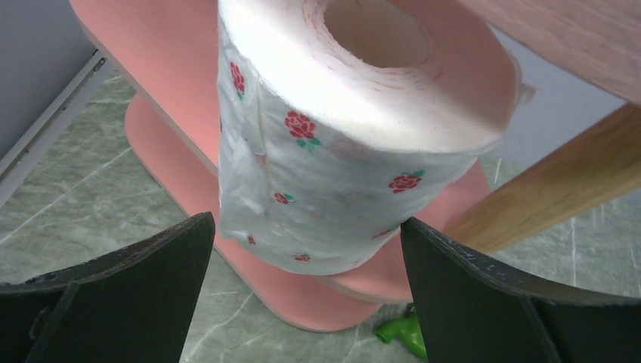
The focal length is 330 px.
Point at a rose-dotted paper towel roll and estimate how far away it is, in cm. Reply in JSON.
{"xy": [379, 115], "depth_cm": 8.3}
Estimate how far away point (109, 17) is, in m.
0.238
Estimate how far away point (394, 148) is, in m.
0.081
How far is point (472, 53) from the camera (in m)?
0.100
